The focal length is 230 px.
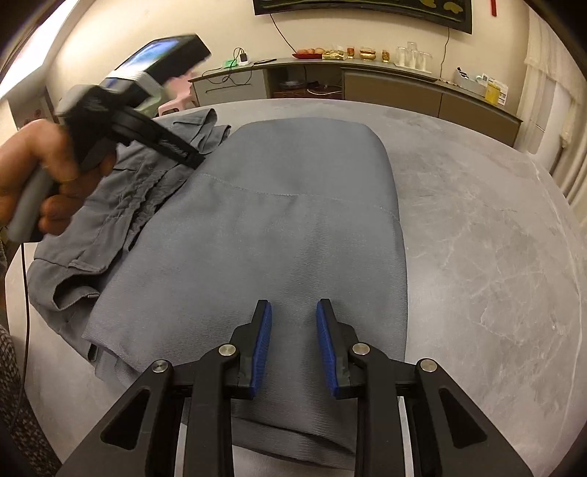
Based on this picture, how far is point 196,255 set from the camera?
12.2 centimetres

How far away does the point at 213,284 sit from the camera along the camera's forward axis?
0.110 metres

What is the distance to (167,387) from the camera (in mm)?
49

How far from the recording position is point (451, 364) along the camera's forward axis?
101 millimetres

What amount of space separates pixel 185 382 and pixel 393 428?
0.059 metres

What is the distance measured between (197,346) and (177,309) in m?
0.023

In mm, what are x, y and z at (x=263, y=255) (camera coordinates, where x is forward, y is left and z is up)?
(120, 15, -5)

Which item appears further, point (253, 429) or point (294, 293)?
point (294, 293)

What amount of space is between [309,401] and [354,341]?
1.23 inches

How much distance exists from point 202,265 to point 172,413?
8.3 cm

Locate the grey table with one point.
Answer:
(495, 239)

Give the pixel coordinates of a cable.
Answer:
[26,275]

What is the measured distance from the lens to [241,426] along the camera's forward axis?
0.071 metres

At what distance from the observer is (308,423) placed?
68 mm

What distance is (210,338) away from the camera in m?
0.093

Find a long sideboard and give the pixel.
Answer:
(367, 84)

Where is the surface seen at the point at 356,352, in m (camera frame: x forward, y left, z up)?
(0.065, -0.020, -0.034)

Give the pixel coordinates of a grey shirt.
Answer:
[294, 220]

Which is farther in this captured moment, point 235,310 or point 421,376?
point 235,310

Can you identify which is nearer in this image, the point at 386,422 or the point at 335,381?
the point at 386,422

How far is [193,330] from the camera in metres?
0.095
